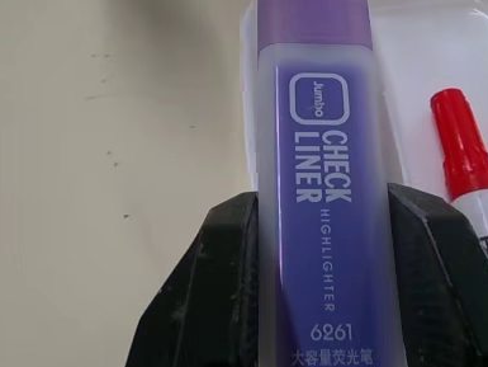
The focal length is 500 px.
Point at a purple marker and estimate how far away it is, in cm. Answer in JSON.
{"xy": [332, 348], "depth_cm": 8.0}
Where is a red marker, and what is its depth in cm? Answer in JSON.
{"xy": [473, 178], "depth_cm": 13.4}
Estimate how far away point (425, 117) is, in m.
0.157
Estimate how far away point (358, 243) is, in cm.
8.6
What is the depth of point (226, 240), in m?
0.077
